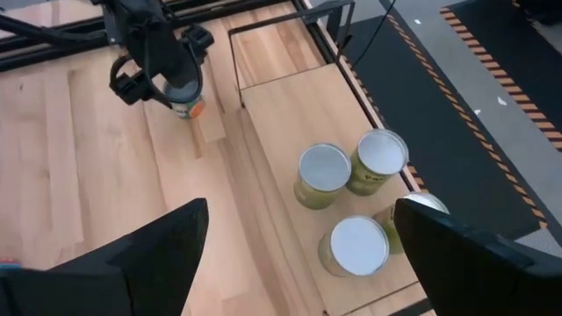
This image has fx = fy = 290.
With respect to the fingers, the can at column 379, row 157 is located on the right.
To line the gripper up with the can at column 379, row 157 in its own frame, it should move 4.8 inches right and 2.9 inches down.
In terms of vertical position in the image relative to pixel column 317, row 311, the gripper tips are further up.
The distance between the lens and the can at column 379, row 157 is 15.0 inches.
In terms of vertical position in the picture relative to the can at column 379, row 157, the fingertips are further down.
